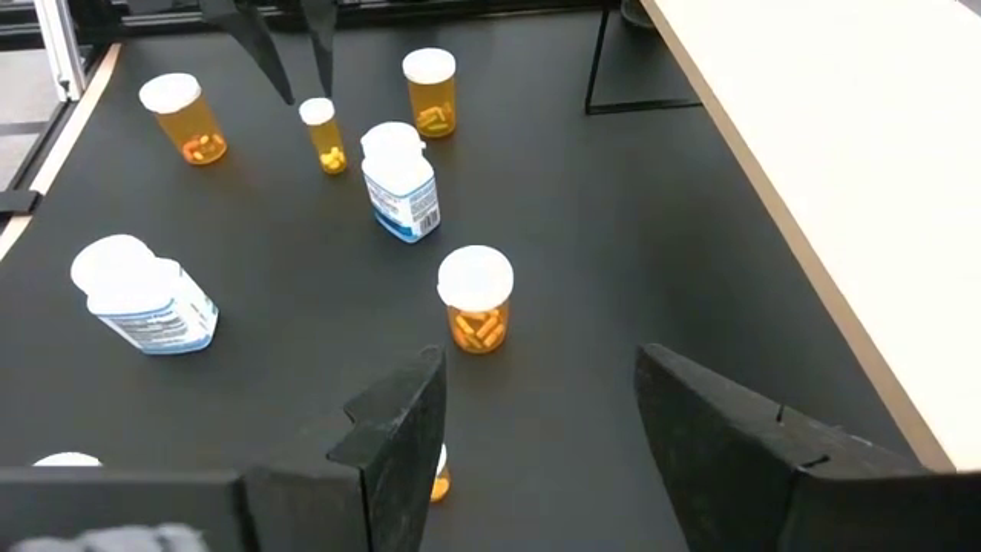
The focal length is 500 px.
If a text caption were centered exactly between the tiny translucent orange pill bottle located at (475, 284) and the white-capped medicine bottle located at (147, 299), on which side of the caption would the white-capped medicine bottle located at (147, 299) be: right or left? left
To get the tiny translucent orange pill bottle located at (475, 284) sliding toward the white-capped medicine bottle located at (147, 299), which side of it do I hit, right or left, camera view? right
